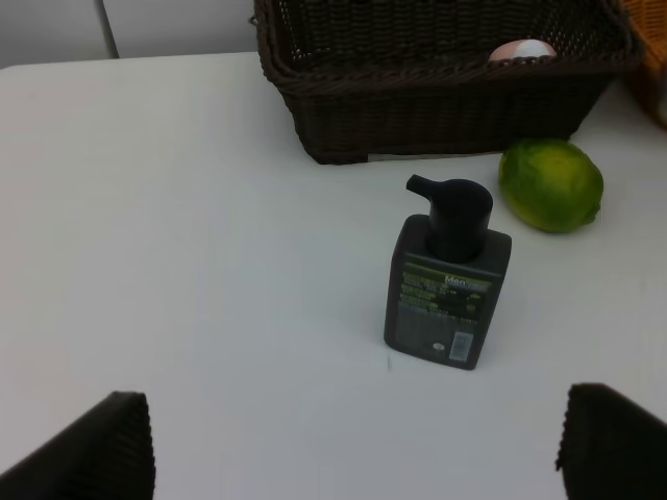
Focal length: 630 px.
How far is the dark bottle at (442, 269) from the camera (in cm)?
34.3
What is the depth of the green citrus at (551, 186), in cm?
47.8
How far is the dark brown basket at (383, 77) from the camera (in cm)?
48.1
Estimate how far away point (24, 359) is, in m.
0.414
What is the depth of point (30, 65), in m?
0.624
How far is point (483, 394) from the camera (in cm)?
40.3
